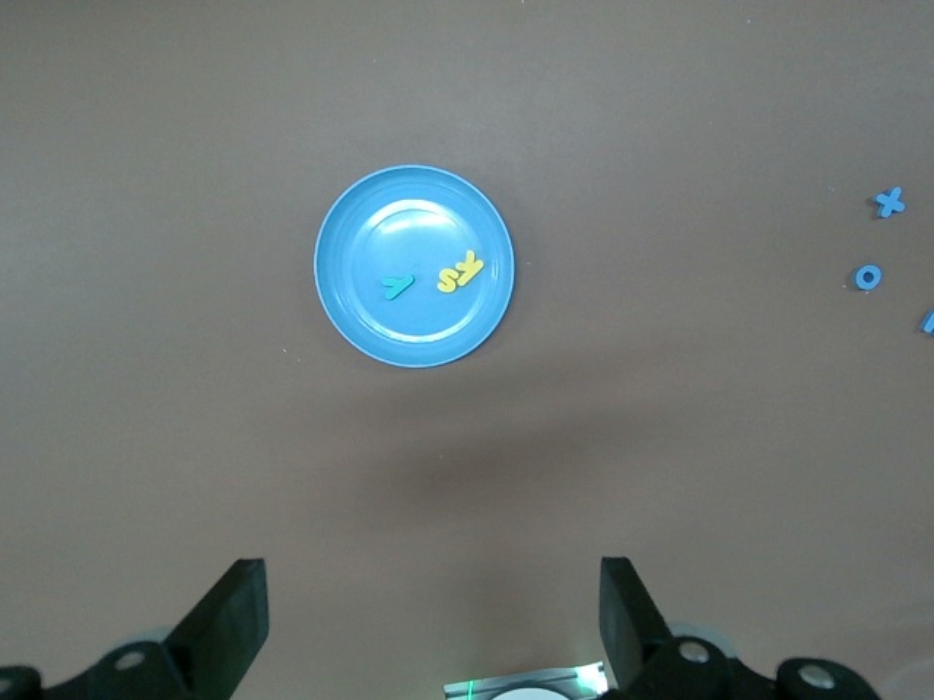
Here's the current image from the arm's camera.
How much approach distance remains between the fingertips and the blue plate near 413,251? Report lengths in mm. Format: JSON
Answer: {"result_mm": 418}
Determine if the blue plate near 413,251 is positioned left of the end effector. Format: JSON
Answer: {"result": true}
